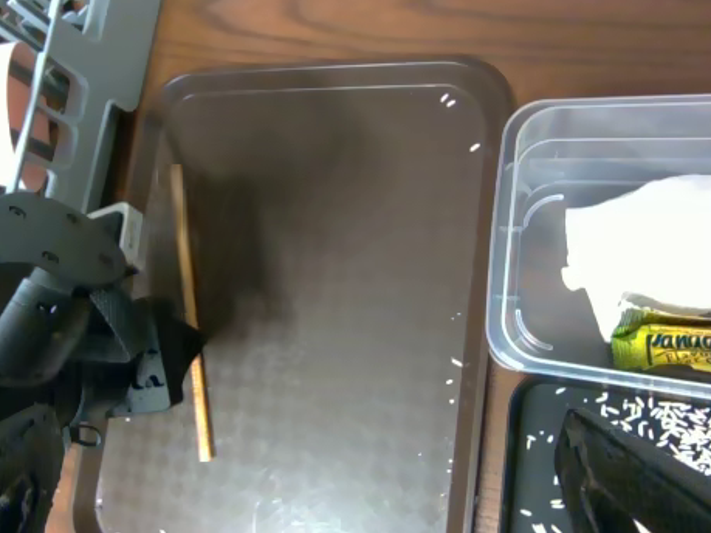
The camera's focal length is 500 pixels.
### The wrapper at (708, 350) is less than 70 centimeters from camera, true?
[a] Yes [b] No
a

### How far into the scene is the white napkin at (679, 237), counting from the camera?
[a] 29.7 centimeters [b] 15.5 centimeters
a

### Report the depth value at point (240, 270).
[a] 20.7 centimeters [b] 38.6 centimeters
b

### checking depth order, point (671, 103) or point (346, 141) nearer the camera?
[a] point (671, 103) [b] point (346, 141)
a

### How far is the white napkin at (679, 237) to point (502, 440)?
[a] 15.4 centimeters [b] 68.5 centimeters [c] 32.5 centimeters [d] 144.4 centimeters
a

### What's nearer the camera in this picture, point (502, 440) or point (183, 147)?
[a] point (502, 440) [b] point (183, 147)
a

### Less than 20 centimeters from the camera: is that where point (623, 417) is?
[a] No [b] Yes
a

